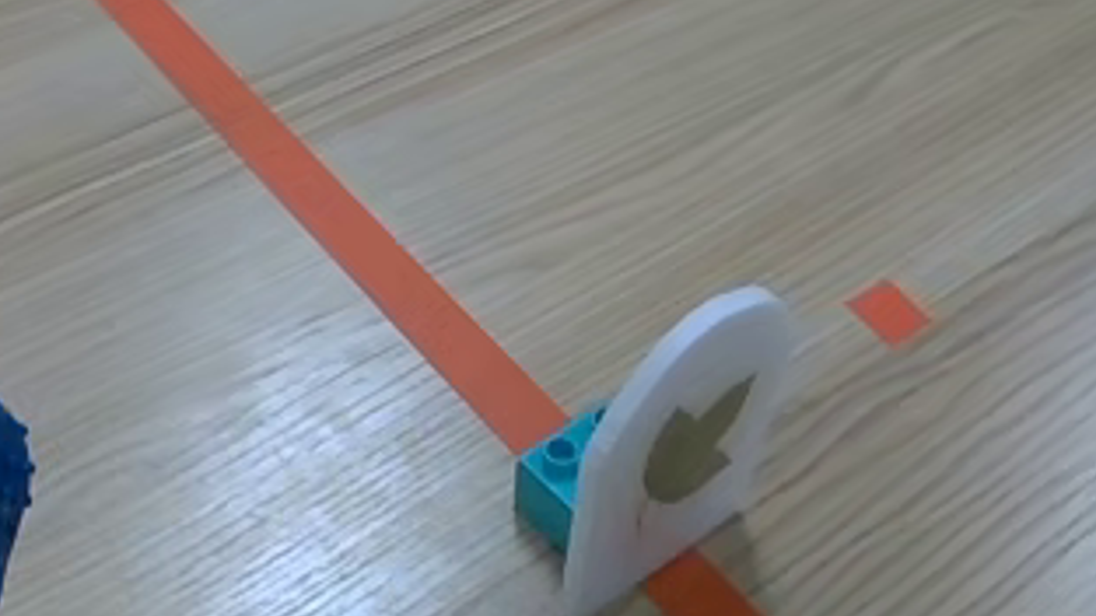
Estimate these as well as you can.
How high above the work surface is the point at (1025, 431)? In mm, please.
0
